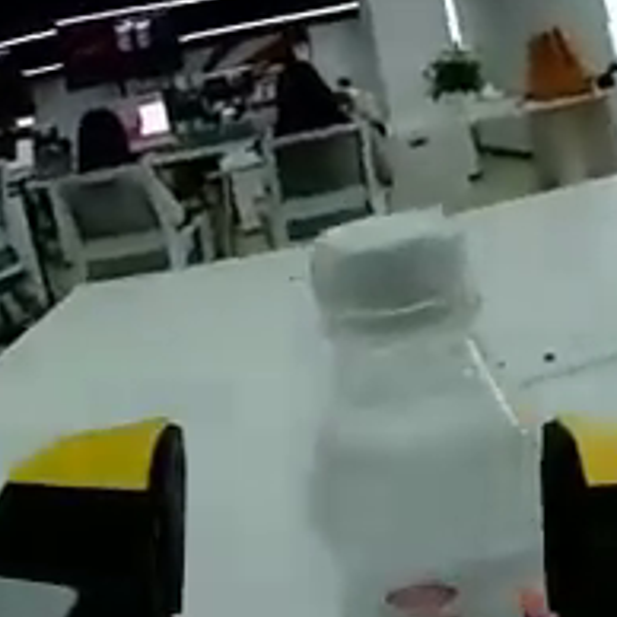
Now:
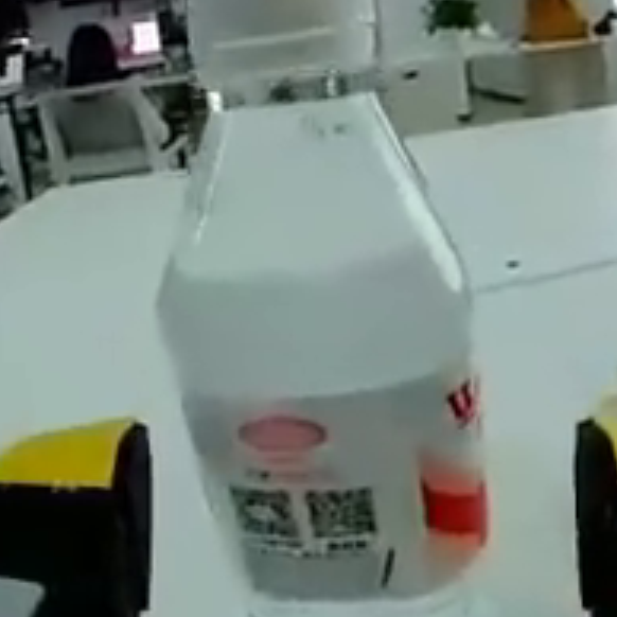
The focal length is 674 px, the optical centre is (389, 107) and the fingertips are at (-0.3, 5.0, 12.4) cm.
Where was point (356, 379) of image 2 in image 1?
[474, 545]
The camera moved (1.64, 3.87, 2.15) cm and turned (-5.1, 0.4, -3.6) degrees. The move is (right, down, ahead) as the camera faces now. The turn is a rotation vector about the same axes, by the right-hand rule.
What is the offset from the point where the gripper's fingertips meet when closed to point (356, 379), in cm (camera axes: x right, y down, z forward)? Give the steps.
In image 1: (474, 545)
Lens distortion: too large to triangulate
Estimated depth ≈ 10.3 cm
Right of the camera ≈ -0.5 cm
Down from the camera ≈ 4.4 cm
From the fingertips = (right, down, depth) − fingertips = (-0.5, 4.4, 10.3) − (-0.3, 5.0, 12.4) = (-0.2, -0.6, -2.1) cm
Is that point where the fingertips would close? yes
